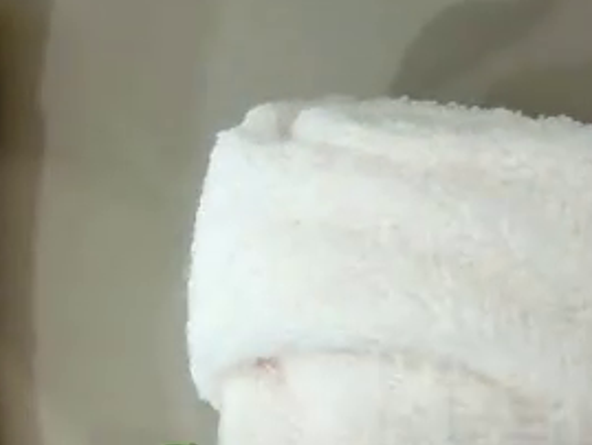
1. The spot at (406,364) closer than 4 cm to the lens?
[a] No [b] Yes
[a]
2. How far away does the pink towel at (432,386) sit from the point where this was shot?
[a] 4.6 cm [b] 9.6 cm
[b]
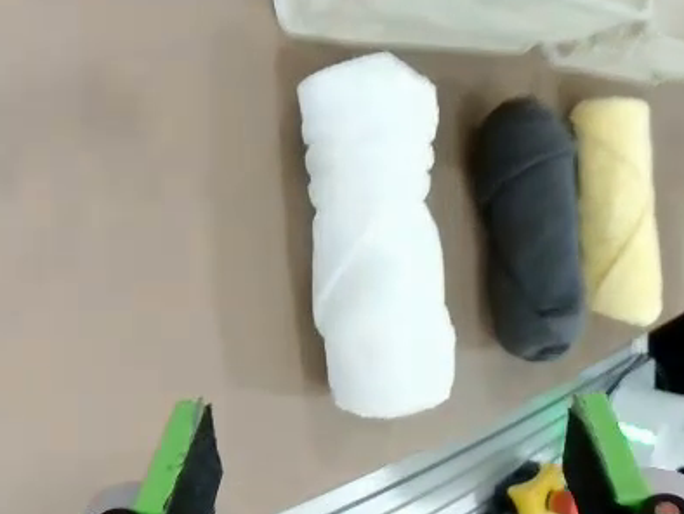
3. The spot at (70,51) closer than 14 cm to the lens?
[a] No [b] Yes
[a]
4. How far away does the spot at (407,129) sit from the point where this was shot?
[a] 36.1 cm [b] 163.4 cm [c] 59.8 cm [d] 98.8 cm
[a]
